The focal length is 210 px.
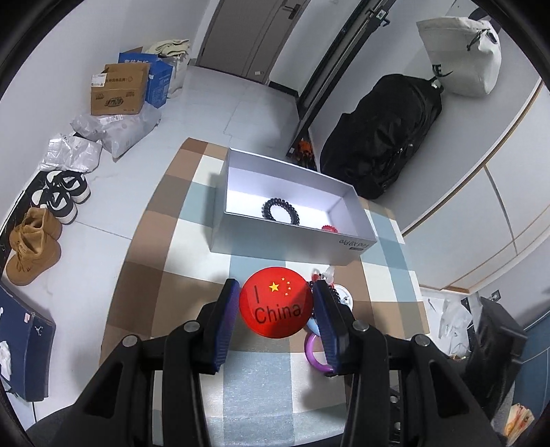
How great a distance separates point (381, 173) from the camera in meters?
0.518

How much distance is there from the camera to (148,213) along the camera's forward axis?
0.654ft

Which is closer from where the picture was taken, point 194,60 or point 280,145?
point 280,145

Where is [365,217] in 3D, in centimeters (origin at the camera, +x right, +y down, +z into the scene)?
(11.5, -0.8, 25.6)

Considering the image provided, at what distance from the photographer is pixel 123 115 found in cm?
69.2

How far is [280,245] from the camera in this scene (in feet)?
0.692

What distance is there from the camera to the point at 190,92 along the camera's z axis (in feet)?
4.281

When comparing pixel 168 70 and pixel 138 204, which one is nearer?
pixel 138 204

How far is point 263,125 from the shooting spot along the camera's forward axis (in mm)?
1356

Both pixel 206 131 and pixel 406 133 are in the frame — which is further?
pixel 206 131

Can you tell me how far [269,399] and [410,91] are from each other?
0.649m

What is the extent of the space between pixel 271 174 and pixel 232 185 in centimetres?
5.1

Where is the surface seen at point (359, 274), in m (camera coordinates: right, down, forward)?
(0.118, 0.070, 0.276)

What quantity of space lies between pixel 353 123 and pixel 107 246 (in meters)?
0.850

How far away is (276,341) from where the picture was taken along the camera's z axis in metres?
0.177

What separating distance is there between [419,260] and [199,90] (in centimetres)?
179.3

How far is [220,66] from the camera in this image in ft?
6.081

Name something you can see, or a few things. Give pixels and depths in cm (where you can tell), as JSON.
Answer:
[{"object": "red badge", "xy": [276, 302], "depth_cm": 10.8}, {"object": "checked table", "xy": [179, 240], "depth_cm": 19.9}, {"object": "black coil band", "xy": [280, 211]}]
